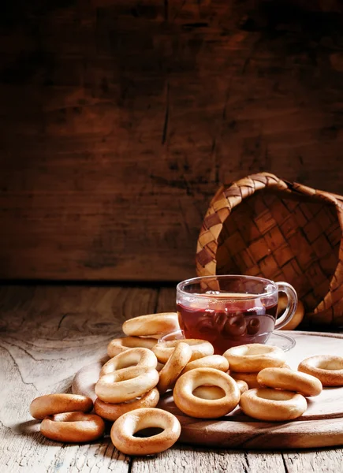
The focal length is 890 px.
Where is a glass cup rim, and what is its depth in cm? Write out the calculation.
Location: (228, 277)
Endpoints: (177, 286), (277, 288)
Size in the image = sqrt((277 - 177)^2 + (288 - 286)^2) = 100 px
Real size: about 9.8 cm
Distance from the camera = focal length * real size / size in the image = 890 * 9.8 / 100 = 87.2 cm
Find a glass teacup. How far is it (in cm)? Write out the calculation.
Location: (232, 310)
Endpoints: (178, 311), (295, 307)
Size in the image = sqrt((295 - 178)^2 + (311 - 307)^2) = 117 px
Real size: about 10.9 cm
Distance from the camera = focal length * real size / size in the image = 890 * 10.9 / 117 = 82.9 cm
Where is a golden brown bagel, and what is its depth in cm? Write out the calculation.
Location: (144, 422)
Endpoints: (110, 436), (180, 427)
Size in the image = sqrt((180 - 110)^2 + (436 - 427)^2) = 71 px
Real size: about 5.4 cm
Distance from the camera = focal length * real size / size in the image = 890 * 5.4 / 71 = 67.7 cm
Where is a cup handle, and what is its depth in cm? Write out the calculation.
Location: (289, 303)
Endpoints: (283, 326), (289, 284)
Size in the image = sqrt((289 - 283)^2 + (326 - 284)^2) = 42 px
Real size: about 4.3 cm
Distance from the camera = focal length * real size / size in the image = 890 * 4.3 / 42 = 91.1 cm
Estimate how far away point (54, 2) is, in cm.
118.8
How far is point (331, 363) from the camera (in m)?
0.777
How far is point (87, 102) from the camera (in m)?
1.204
